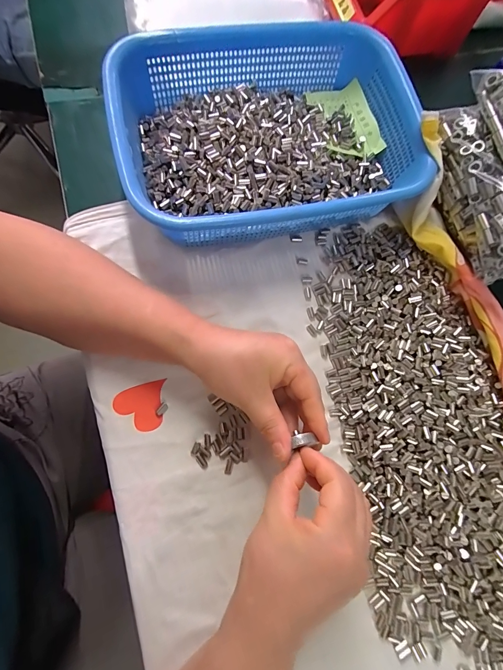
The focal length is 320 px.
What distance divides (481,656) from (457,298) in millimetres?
309

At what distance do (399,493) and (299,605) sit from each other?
14.5 cm

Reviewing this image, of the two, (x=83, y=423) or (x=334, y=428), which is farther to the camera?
(x=83, y=423)

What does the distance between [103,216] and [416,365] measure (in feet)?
1.112

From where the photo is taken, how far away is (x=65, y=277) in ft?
0.787

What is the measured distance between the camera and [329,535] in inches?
7.23

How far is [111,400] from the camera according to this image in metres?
0.285

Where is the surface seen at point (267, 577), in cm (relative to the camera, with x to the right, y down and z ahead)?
(1.0, 14.1, 18.6)

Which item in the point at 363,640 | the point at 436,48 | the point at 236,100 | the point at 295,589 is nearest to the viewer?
the point at 295,589

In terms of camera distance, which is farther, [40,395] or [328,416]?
[40,395]

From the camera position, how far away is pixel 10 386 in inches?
16.35

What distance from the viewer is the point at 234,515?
27.2cm

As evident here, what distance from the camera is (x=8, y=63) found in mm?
663

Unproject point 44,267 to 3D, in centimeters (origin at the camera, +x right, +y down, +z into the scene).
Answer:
(-15.5, -5.1, 24.0)

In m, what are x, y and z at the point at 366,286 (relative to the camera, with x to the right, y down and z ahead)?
(0.118, -0.050, 0.329)

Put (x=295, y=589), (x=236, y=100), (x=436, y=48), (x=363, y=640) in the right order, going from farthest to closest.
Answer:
(x=436, y=48) → (x=236, y=100) → (x=363, y=640) → (x=295, y=589)

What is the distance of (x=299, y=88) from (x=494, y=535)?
1.605 ft

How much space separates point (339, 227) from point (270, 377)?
0.204m

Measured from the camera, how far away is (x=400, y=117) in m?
0.330

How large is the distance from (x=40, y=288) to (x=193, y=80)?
0.269 meters

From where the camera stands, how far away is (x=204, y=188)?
0.304m

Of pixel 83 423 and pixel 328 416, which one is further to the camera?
pixel 83 423

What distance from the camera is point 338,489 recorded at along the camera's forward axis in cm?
19.8
